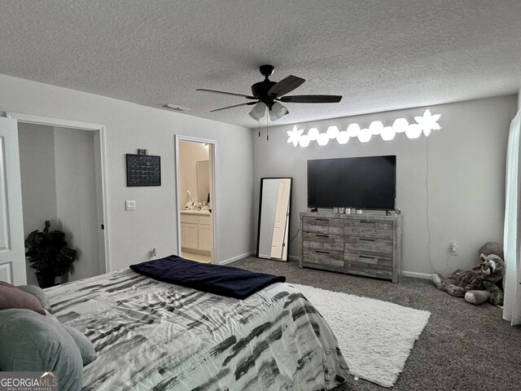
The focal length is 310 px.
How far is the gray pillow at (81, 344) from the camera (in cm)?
131.2
